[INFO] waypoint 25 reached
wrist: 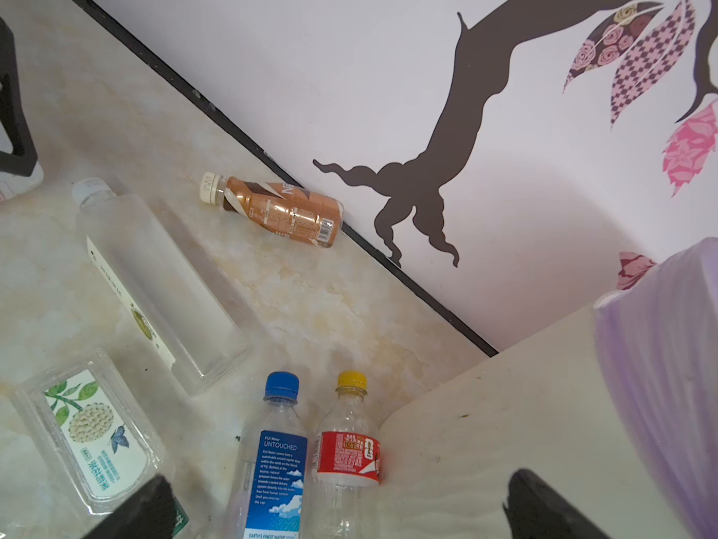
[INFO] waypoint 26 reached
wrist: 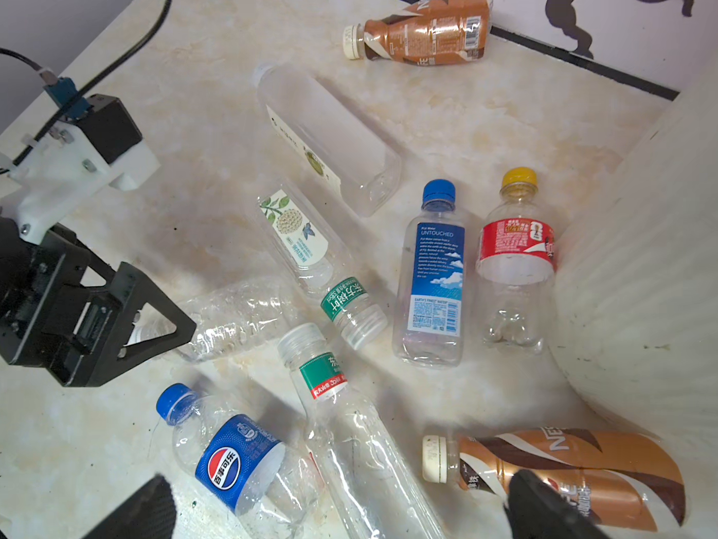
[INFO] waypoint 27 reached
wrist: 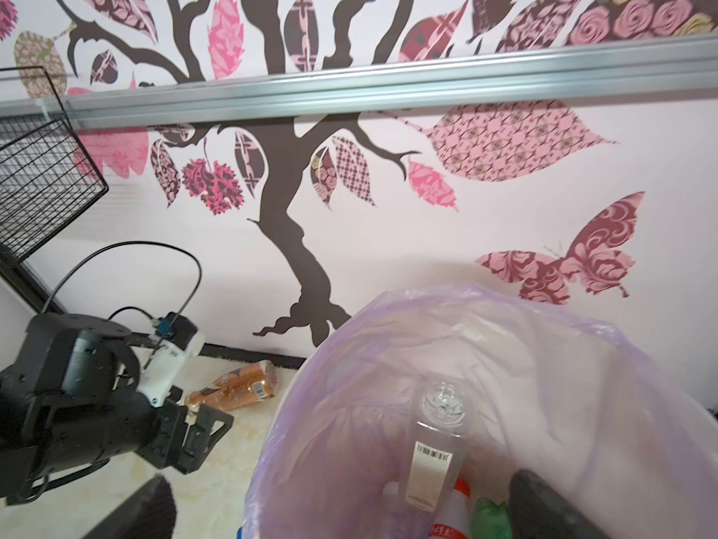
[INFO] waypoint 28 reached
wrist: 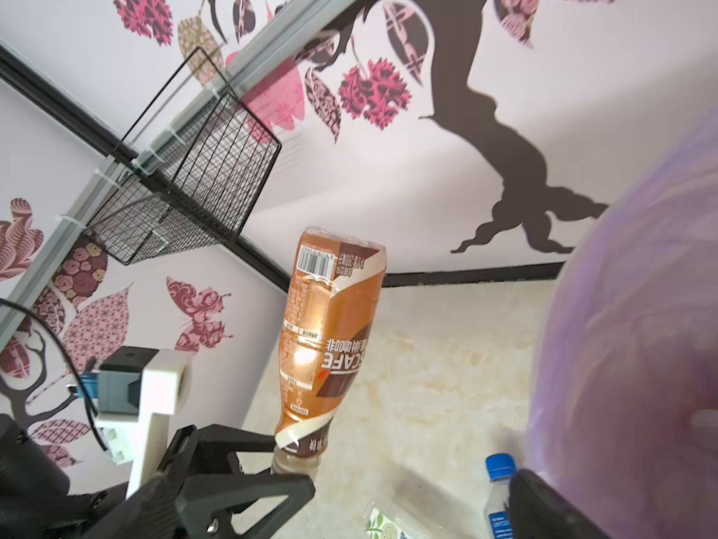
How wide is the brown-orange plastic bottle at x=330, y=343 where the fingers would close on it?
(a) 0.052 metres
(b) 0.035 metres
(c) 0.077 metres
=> (a) 0.052 metres
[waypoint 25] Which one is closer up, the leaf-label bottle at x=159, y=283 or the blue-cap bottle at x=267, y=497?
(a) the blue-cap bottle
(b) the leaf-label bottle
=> (a) the blue-cap bottle
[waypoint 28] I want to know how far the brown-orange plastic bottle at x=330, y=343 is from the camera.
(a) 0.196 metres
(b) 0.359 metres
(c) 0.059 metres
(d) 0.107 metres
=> (a) 0.196 metres
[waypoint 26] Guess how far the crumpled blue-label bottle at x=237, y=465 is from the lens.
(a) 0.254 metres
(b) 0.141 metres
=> (a) 0.254 metres
